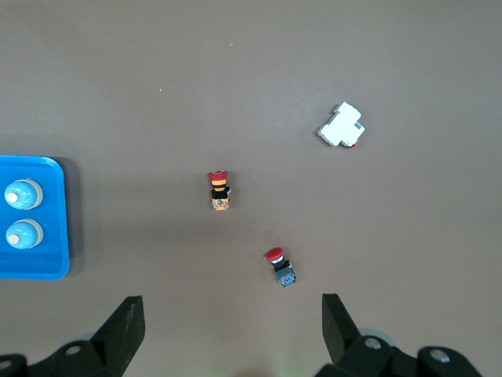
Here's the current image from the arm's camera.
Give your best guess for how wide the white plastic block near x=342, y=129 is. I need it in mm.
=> about 64 millimeters
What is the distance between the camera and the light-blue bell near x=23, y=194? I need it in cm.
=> about 60.6 centimeters
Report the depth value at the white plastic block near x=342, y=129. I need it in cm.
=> about 58.6 centimeters
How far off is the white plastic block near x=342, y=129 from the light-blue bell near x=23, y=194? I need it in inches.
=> about 25.5 inches
